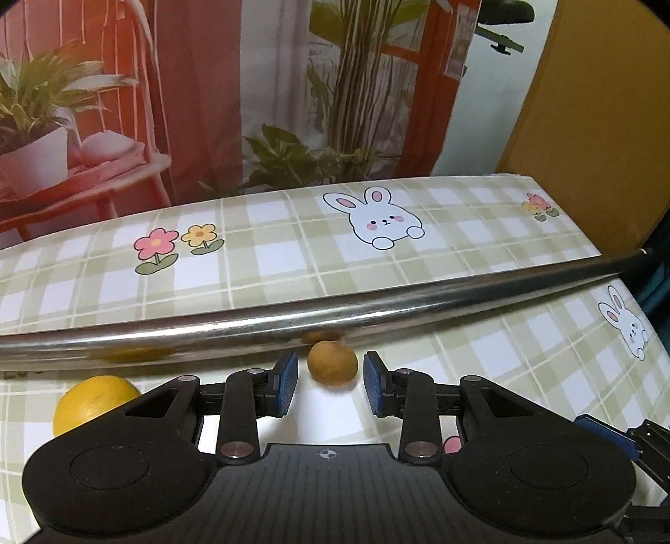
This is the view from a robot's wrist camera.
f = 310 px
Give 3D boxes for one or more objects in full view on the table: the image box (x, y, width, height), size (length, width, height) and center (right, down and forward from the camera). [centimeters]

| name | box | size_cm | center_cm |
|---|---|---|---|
| brown ball | [307, 341, 51, 45] | [2.6, 1.7, 2.4] | [-0.2, 5.0, 15.8] |

